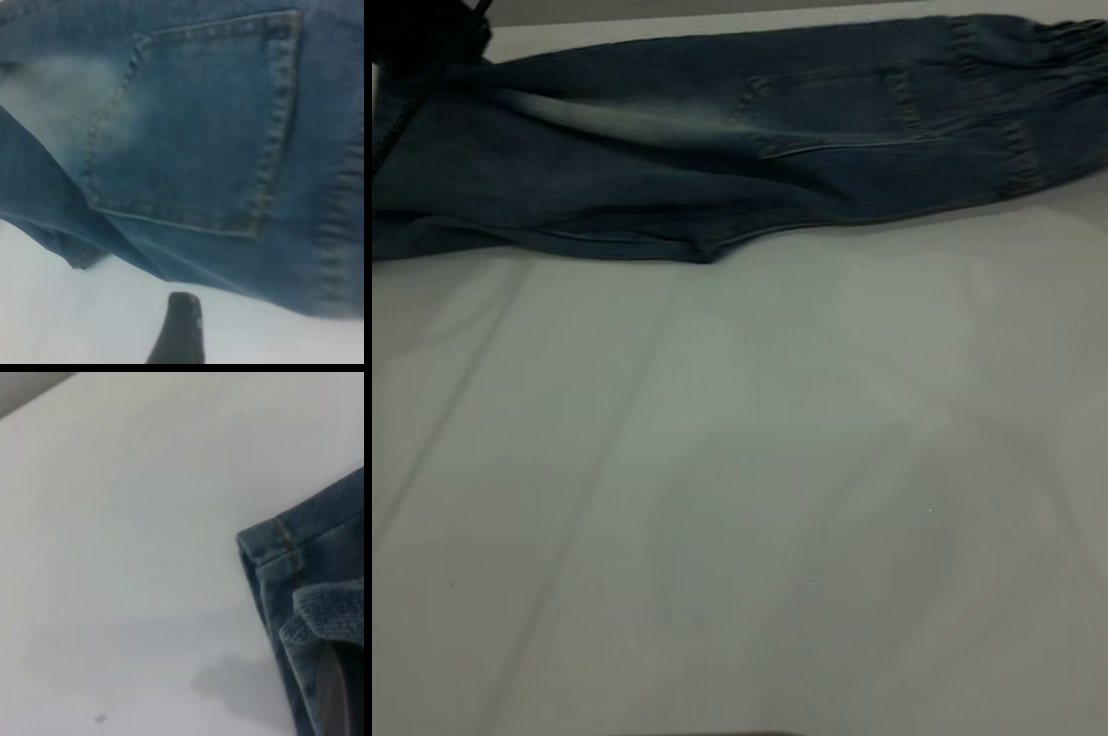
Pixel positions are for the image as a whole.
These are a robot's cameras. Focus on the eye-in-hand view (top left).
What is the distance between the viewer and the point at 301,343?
0.263 meters

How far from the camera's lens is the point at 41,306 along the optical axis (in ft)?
1.260

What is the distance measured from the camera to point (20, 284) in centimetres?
40.1

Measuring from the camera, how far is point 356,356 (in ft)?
0.813

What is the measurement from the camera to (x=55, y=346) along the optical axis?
0.369 metres

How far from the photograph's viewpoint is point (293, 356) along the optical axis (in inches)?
10.43

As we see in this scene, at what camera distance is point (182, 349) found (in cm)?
9.7

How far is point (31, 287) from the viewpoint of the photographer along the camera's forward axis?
39.3cm

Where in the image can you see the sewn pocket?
(209, 122)
